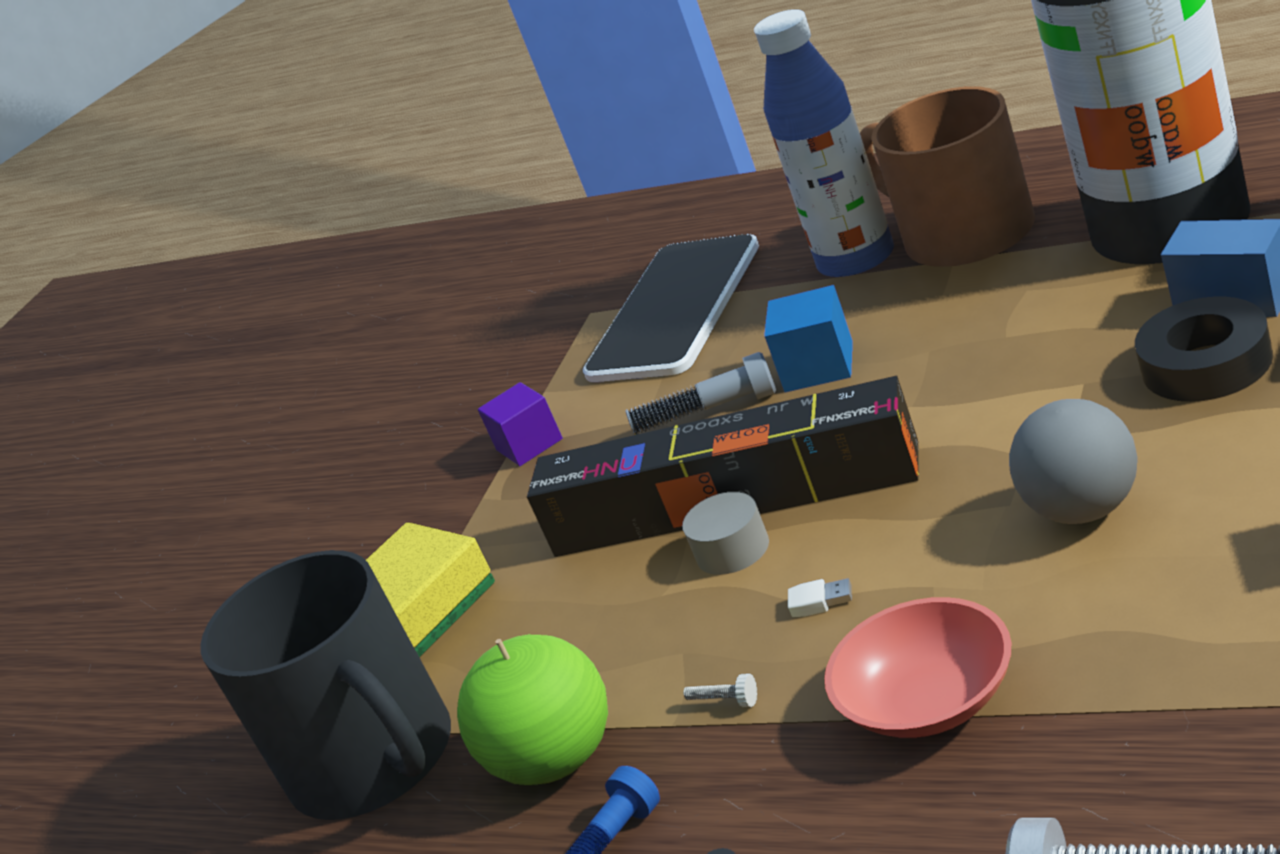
The distance between the camera and the mug located at column 953, row 181 comes out to 103.8 centimetres.
Seen from the camera, of the spot at pixel column 980, row 598 and the phone located at column 671, row 310 the further one is the phone located at column 671, row 310.
Out of the spot at pixel column 773, row 415 and the spot at pixel column 1175, row 553, closest to the camera is the spot at pixel column 1175, row 553.
The spot at pixel column 325, row 264 has a depth from the camera of 140.4 centimetres.
The Euclidean distance from the mug located at column 953, row 181 to the phone located at column 671, row 310 measures 19.4 centimetres.
The distance from the spot at pixel column 883, row 105 to the cylinder located at column 726, row 533 is 208.2 centimetres.
The distance between the lens and the spot at pixel column 883, row 105 is 286.6 centimetres.
Seen from the camera, the cylinder located at column 726, row 533 lies at a depth of 88.8 centimetres.
